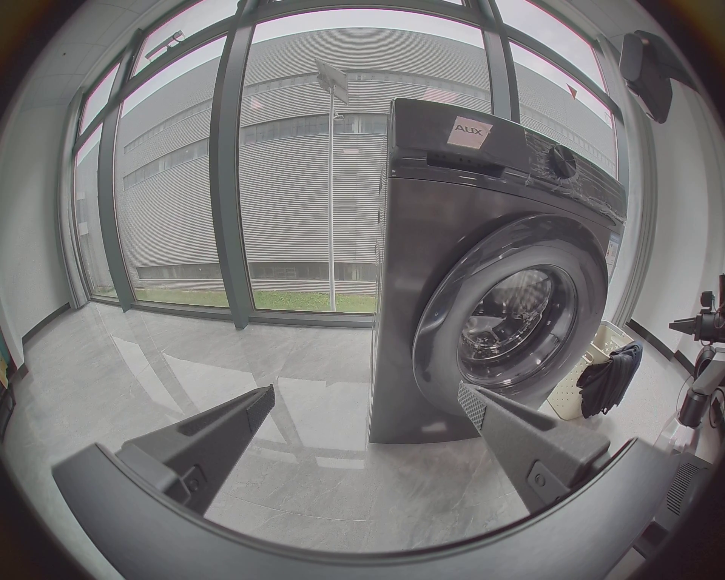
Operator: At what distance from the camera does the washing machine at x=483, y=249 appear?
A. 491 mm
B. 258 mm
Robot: B
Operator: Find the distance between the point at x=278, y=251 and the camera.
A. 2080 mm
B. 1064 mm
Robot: B
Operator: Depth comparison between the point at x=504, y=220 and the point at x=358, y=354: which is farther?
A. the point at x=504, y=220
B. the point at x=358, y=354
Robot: B
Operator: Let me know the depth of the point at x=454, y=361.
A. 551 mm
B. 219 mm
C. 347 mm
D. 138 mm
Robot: C
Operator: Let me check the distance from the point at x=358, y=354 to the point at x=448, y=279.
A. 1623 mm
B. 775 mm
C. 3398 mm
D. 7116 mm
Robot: B
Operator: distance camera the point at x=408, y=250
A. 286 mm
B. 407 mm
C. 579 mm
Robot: A
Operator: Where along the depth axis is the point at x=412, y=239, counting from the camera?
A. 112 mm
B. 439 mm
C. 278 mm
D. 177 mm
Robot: C
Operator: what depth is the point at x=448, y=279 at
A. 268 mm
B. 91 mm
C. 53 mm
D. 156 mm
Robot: A
